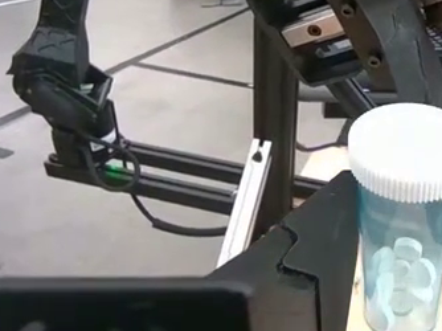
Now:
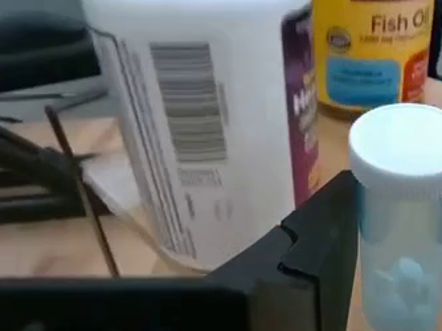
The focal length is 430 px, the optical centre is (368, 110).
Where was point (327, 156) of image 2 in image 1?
out of view
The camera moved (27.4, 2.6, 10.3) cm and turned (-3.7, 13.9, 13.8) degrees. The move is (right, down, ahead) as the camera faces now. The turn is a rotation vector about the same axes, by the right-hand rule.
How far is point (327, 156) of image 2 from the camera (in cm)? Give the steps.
In image 1: out of view, so can't triangulate
Estimated depth ≈ 21.3 cm
